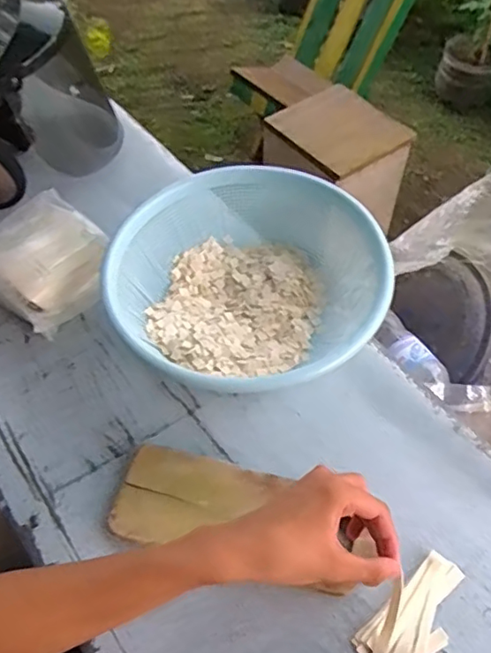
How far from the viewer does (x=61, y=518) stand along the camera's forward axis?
20.19 inches

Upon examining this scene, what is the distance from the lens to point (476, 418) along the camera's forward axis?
2.289 feet

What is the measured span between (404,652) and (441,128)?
8.123ft

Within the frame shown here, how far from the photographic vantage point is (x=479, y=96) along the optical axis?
2.545 metres

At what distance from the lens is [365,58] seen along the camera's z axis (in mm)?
2025

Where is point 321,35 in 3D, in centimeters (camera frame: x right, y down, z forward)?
(27.8, -105.2, 221.9)

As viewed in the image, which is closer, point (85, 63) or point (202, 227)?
point (202, 227)

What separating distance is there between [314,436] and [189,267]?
0.824 feet

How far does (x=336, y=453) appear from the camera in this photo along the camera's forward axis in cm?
55.5

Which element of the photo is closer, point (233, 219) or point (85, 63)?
point (233, 219)

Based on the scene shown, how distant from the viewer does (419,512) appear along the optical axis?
50.7cm

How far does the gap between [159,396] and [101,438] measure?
0.073 metres

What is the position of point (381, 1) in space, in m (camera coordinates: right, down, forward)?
(0.457, -1.081, 2.046)

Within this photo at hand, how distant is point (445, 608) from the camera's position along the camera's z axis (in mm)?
453

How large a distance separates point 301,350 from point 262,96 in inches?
66.45

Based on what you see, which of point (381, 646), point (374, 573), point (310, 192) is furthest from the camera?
point (310, 192)

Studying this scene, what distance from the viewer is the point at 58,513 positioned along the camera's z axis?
51.6cm

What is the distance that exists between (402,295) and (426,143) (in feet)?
6.016

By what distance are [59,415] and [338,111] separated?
129.7 centimetres

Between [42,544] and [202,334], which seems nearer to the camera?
[42,544]

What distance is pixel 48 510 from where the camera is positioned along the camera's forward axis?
51.8 centimetres

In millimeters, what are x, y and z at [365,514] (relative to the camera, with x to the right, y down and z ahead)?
(87, 138, 402)

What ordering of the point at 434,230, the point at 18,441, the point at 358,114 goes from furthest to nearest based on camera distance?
the point at 358,114, the point at 434,230, the point at 18,441
